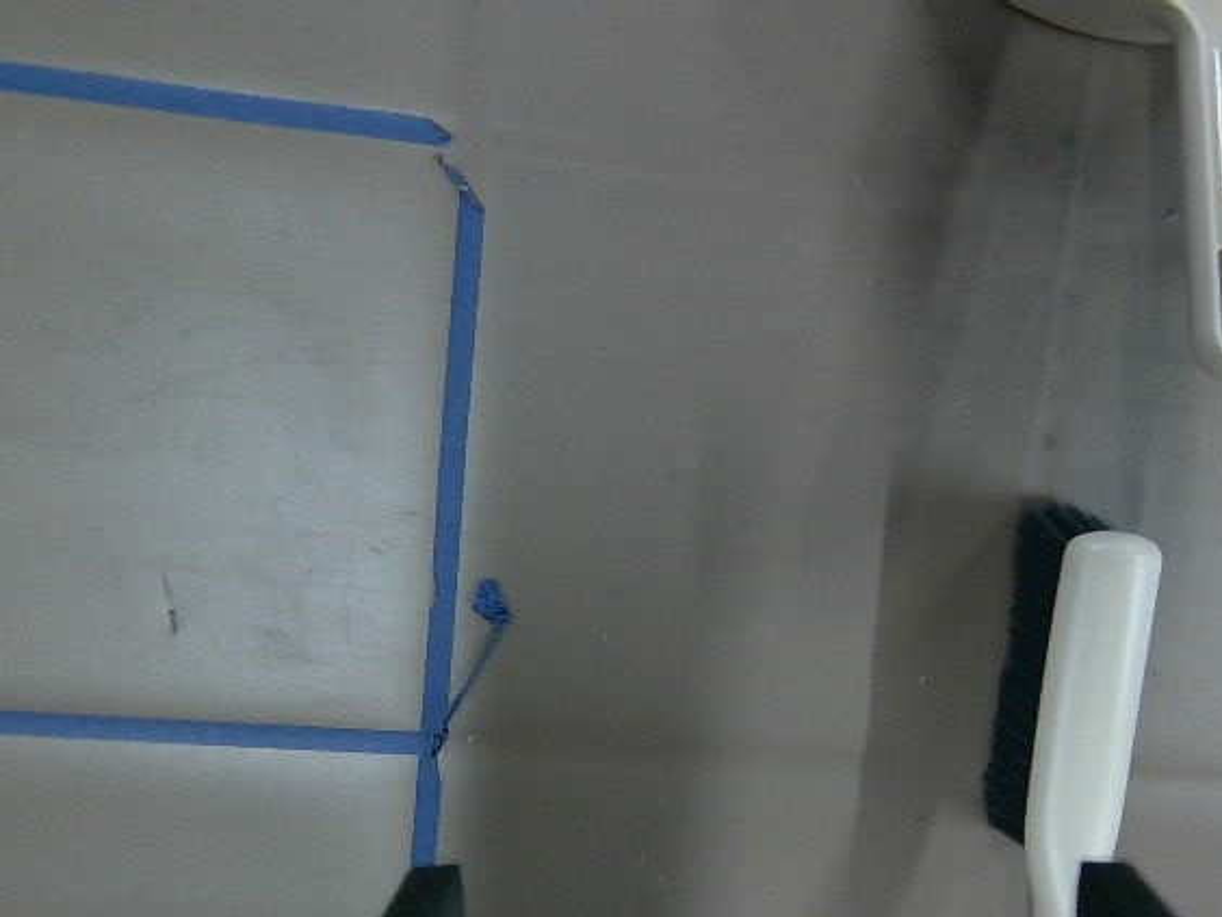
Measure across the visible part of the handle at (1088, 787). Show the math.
Physical size ≈ 3.8 cm
Edges: (1030, 779), (1122, 792)
Size in the image = √((1122 − 1030)² + (792 − 779)²) = 93 px
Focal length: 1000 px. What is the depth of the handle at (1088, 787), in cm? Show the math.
Depth = focal length × physical size ÷ size in the image = 1000 × 3.8 ÷ 93 = 40.9 cm
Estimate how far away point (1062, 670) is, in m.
0.384
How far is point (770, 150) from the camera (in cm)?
39.1
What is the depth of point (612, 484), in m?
0.403
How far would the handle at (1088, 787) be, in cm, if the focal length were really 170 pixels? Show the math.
Depth = focal length × physical size ÷ size in the image = 170 × 3.8 ÷ 93 = 6.9 cm
